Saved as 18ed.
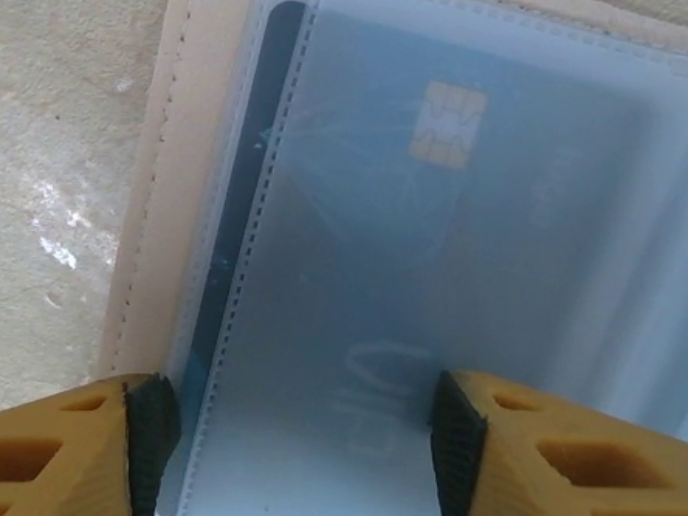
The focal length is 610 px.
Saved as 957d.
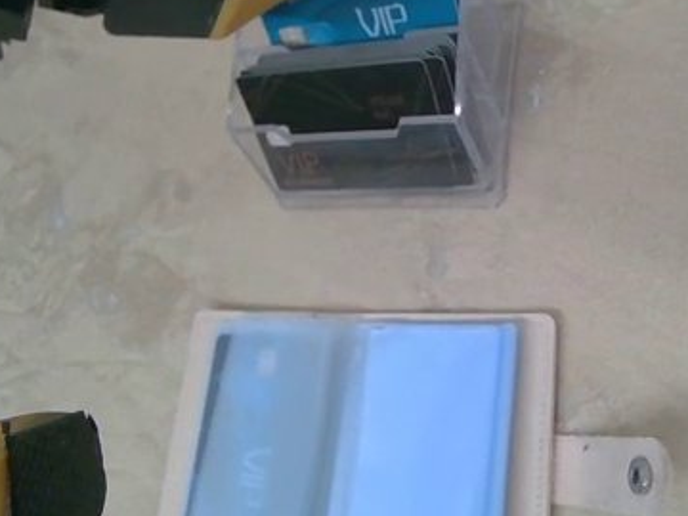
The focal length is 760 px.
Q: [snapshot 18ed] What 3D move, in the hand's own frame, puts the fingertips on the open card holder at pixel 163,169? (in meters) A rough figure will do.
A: 0.02 metres left, 0.03 metres up and 0.02 metres forward
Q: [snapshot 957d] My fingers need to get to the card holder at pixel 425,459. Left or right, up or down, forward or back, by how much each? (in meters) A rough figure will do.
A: 0.01 metres left, 0.14 metres down and 0.13 metres forward
